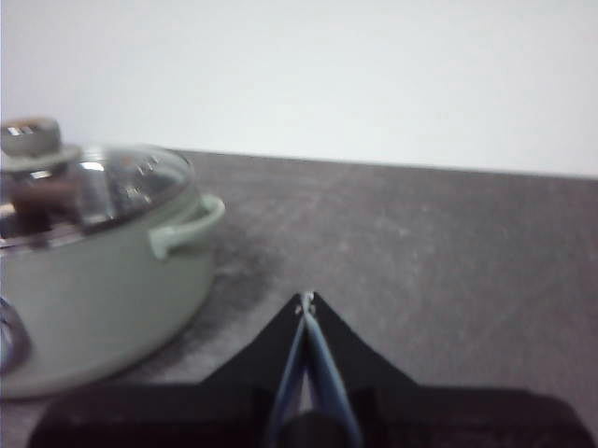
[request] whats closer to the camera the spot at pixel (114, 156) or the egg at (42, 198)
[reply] Measured from the camera, the closer of the spot at pixel (114, 156) and the egg at (42, 198) is the egg at (42, 198).
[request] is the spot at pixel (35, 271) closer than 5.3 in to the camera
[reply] No
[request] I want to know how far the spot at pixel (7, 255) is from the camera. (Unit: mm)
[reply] The camera is separated from the spot at pixel (7, 255) by 256 mm.
